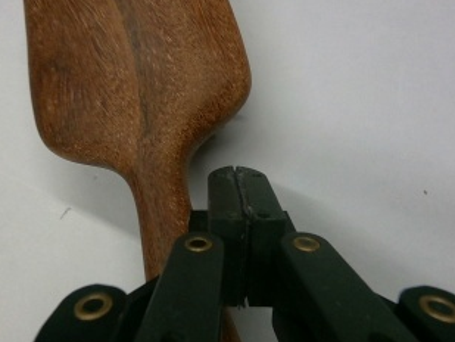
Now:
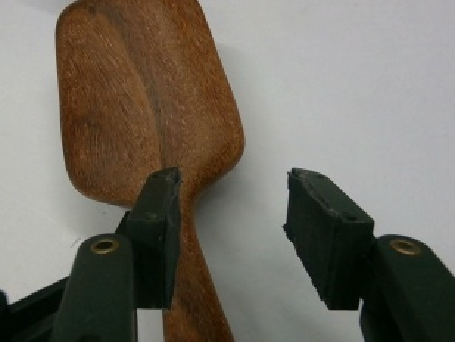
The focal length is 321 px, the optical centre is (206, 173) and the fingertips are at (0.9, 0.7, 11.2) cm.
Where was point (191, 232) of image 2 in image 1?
[180, 195]
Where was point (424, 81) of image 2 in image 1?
out of view
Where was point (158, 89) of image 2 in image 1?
[137, 17]
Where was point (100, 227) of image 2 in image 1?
[93, 193]
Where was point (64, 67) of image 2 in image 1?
[29, 0]
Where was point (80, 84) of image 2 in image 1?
[46, 20]
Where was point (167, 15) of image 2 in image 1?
out of view
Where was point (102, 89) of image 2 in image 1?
[71, 23]
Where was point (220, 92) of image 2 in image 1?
[218, 17]
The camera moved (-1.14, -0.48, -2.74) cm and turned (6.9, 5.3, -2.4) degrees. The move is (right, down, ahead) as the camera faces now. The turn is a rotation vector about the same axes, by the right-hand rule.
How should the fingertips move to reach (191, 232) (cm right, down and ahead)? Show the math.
Match in image 1: (180, 195)
Lens distortion: small
Without the rotation = (180, 195) rotated by (-6.9, -5.3, 2.4) degrees = (147, 233)
Parallax in x = 147 - 191 = -44 px
Pixels from centre = 147 - 206 = -59 px
Depth = (focal length * move right - pixels from centre * move ahead) / parallax = (321 * (-1.14) - (-59) * (-2.74)) / (-44) = (-365.94 - 161.66) / (-44) = -527.6 / (-44) = 12.0 cm
Right of the camera = (x - centre x) * depth / focal length = (191 - 206) * 12.0 / 321 = -0.6 cm
Down from the camera = (y - centre y) * depth / focal length = (232 - 173) * 12.0 / 321 = 2.2 cm
From the fingertips = (right, down, depth) - fingertips = (-0.6, 2.2, 12.0) - (0.9, 0.7, 11.2) = (-1.5, 1.5, 0.8) cm
Between the fingers? maybe
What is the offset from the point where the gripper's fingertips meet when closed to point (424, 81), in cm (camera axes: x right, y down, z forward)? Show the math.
Match in image 1: out of view, so can't triangulate
Estimated depth: about 20.0 cm
Right of the camera = (x - centre x) * depth / focal length = (424 - 206) * 20.0 / 321 = 13.6 cm
Down from the camera = (y - centre y) * depth / focal length = (81 - 173) * 20.0 / 321 = -5.7 cm
From the fingertips = (right, down, depth) - fingertips = (13.6, -5.7, 20.0) - (0.9, 0.7, 11.2) = (12.7, -6.4, 8.8) cm
Between the fingers? no
